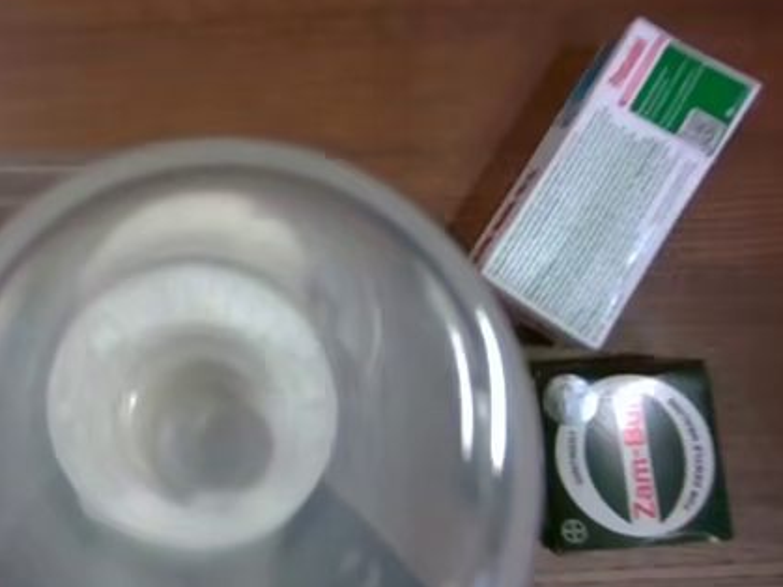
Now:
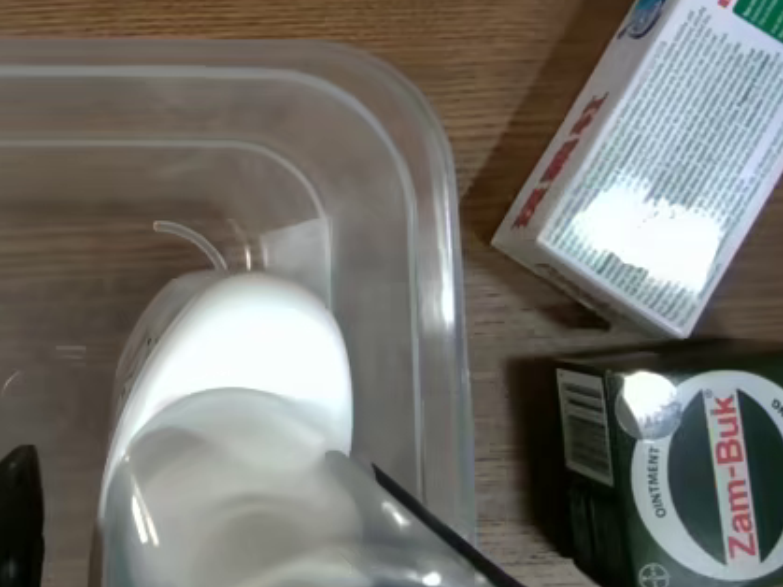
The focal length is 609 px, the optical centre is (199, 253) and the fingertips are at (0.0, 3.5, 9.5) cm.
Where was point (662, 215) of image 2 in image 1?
[576, 258]
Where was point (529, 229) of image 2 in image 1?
[478, 265]
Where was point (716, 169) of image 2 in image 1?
[617, 224]
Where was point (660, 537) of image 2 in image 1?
[579, 499]
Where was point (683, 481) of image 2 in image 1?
[596, 457]
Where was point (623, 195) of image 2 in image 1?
[546, 242]
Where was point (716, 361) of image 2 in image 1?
[622, 368]
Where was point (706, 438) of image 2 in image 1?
[615, 426]
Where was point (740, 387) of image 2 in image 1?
[642, 389]
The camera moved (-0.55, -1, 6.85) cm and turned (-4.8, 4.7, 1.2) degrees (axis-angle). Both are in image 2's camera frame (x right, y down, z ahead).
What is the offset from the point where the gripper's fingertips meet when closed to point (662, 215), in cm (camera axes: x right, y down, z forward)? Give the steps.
Same point in image 1: (576, 258)
Lens distortion: small
Without the rotation = (576, 258) rotated by (4.8, -4.7, -1.2) degrees = (511, 201)
Shift in x = 511 − 662 = -151 px
Pixels from centre = 511 − 199 = 312 px
Depth = (focal length × move right − pixels from centre × move ahead) / shift = (609 × (-0.55) − 312 × 6.85) / (-151) = (-334.95 − 2137.2) / (-151) = -2472.15 / (-151) = 16.4 cm
Right of the camera = (x − centre x) × depth / focal length = (662 − 199) × 16.4 / 609 = 12.5 cm
Down from the camera = (y − centre y) × depth / focal length = (215 − 253) × 16.4 / 609 = -1.0 cm
From the fingertips = (right, down, depth) − fingertips = (12.5, -1.0, 16.4) − (0.0, 3.5, 9.5) = (12.5, -4.5, 6.9) cm
Is that point where the fingertips would close? no
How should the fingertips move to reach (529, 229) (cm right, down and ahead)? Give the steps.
Same point in image 1: (478, 265)
Lens distortion: small
Without the rotation = (478, 265) rotated by (4.8, -4.7, -1.2) degrees = (420, 209)
Shift in x = 420 − 529 = -109 px
Pixels from centre = 420 − 199 = 221 px
Depth = (focal length × move right − pixels from centre × move ahead) / shift = (609 × (-0.55) − 221 × 6.85) / (-109) = (-334.95 − 1513.85) / (-109) = -1848.8 / (-109) = 17.0 cm
Right of the camera = (x − centre x) × depth / focal length = (529 − 199) × 17.0 / 609 = 9.2 cm
Down from the camera = (y − centre y) × depth / focal length = (229 − 253) × 17.0 / 609 = -0.7 cm
From the fingertips = (right, down, depth) − fingertips = (9.2, -0.7, 17.0) − (0.0, 3.5, 9.5) = (9.2, -4.2, 7.5) cm
Is that point where the fingertips would close? no
